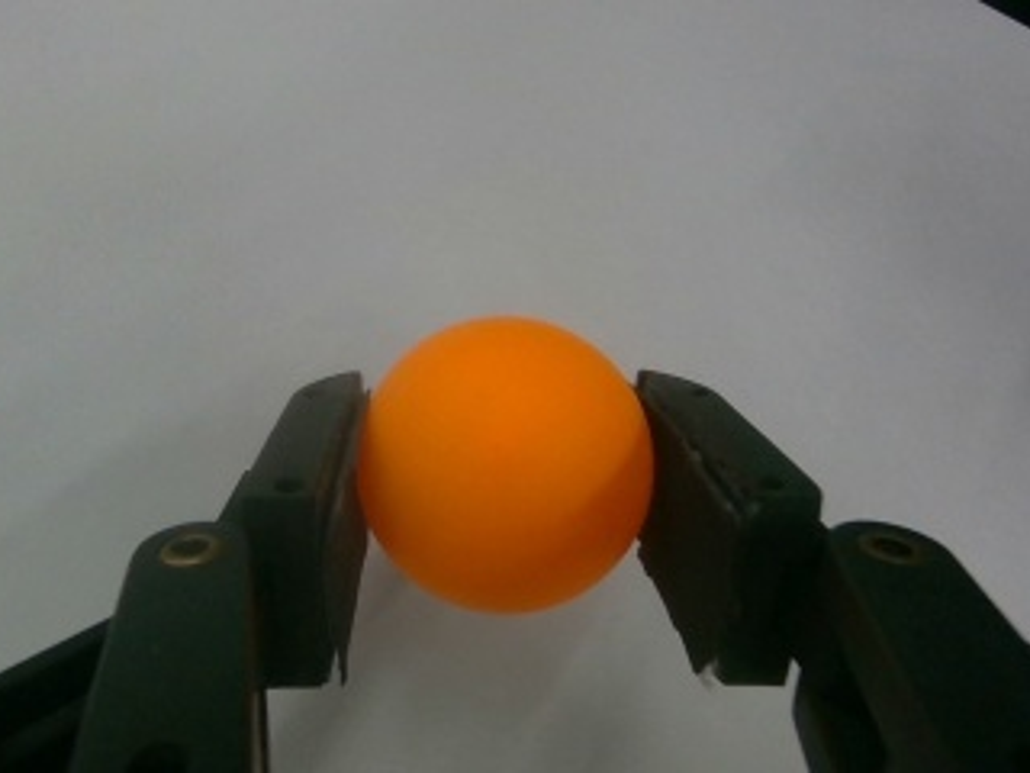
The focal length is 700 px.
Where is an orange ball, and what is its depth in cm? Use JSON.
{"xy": [503, 468], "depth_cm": 6.9}
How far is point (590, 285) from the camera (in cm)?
17.8
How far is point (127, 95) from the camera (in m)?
0.179
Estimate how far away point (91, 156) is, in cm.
16.7
